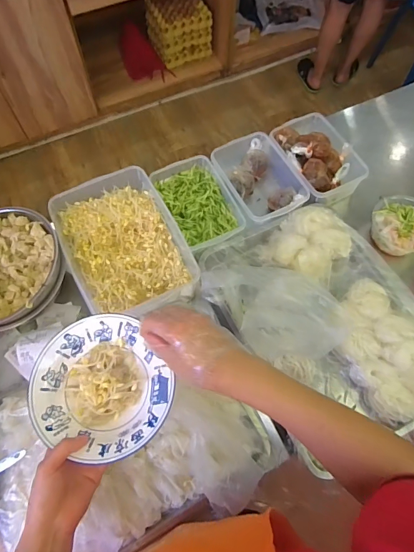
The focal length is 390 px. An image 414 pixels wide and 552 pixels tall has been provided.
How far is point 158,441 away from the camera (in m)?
0.673

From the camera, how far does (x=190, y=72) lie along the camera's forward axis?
2.174 m

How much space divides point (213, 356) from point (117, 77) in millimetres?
2161

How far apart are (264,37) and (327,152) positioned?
5.411ft

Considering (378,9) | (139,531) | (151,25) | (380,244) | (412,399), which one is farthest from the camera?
(151,25)

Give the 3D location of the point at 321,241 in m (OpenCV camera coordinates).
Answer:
(0.243, -0.072, 0.823)

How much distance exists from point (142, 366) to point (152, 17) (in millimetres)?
2041

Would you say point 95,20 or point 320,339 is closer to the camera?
point 320,339

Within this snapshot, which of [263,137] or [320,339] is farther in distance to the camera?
[263,137]

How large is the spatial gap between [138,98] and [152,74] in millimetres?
170

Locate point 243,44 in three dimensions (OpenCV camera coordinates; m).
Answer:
(0.208, -1.311, 2.184)

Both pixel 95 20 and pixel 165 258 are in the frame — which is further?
pixel 95 20

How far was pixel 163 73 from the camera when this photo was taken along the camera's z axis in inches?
84.08

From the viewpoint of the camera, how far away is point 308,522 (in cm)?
69.7

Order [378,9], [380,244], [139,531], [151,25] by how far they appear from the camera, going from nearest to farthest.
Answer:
1. [139,531]
2. [380,244]
3. [378,9]
4. [151,25]

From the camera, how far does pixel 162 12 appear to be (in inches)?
75.79

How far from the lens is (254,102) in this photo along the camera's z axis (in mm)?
2106

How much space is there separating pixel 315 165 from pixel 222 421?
1.906 feet

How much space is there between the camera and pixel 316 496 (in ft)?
2.299

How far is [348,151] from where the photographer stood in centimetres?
90.3

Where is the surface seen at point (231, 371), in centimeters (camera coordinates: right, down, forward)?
(2.7, 10.8, 43.7)

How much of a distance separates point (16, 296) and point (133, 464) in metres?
0.370

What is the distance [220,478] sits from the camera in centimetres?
63.2
